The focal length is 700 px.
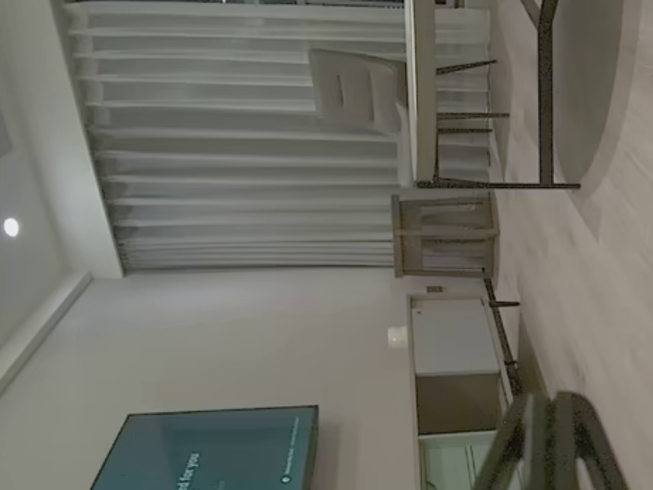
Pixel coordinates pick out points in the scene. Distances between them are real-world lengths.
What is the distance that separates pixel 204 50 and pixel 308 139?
2.404 feet

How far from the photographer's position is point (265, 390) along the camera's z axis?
3.570 meters

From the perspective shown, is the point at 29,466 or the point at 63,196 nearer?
the point at 29,466

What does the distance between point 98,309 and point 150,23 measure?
165.6 centimetres

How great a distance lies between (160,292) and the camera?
15.362 ft

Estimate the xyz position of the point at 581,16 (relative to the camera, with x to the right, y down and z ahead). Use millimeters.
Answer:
(672, -626, 1830)

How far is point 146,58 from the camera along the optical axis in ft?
14.915

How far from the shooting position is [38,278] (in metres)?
4.646

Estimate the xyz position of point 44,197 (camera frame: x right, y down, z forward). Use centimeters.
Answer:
(-157.7, -25.8, 480.2)

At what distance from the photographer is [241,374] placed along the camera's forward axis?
3723 mm

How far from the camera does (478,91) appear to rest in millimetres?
3819

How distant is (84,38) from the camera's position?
15.013 feet

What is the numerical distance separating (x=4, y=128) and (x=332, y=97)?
5.898ft

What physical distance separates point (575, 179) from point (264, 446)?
70.44 inches

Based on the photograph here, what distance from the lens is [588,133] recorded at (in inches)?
70.86

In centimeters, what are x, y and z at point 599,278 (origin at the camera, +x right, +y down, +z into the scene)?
(69.5, 8.2, 172.1)

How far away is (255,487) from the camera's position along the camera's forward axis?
9.301ft

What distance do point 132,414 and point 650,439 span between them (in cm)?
257.6

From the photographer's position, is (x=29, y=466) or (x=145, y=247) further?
(x=145, y=247)

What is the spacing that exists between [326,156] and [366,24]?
0.804 meters
